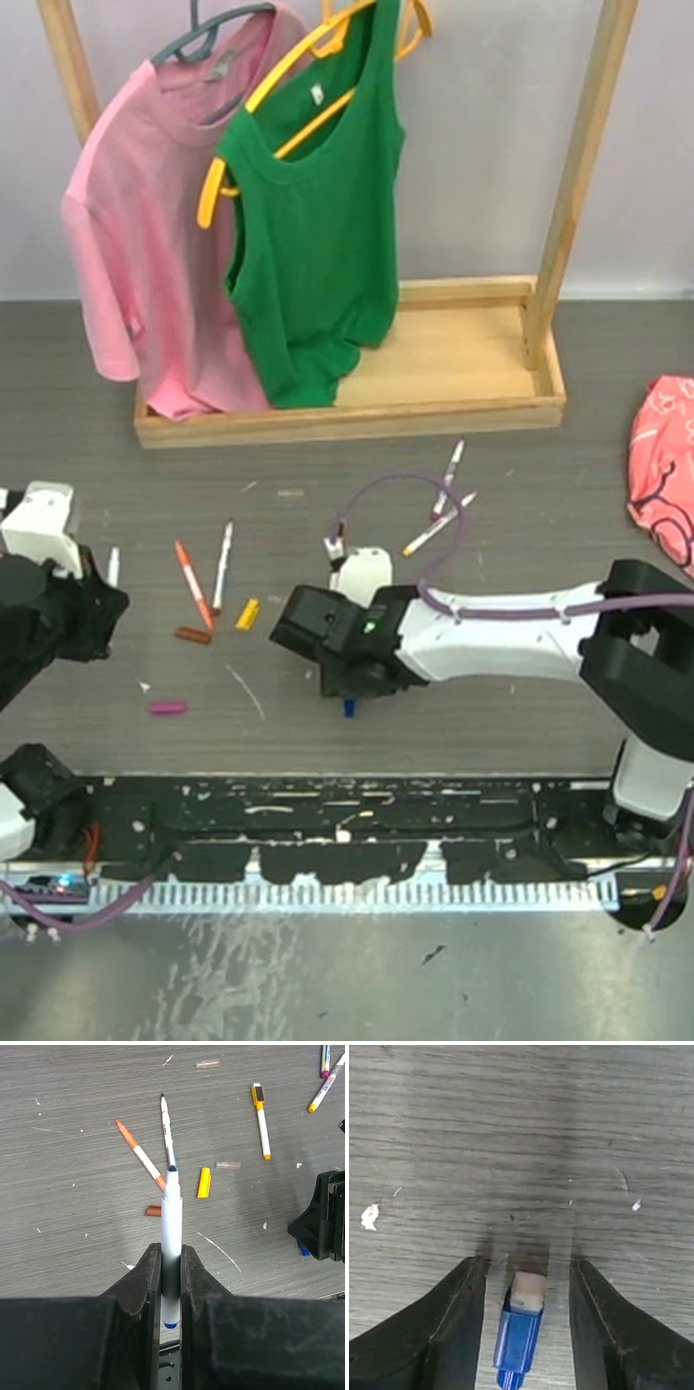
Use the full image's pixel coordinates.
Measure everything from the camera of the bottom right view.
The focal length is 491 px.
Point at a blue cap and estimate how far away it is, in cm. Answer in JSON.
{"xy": [518, 1337], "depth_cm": 15.1}
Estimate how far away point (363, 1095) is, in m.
0.13
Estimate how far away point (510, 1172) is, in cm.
13.9
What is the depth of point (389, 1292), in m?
0.16
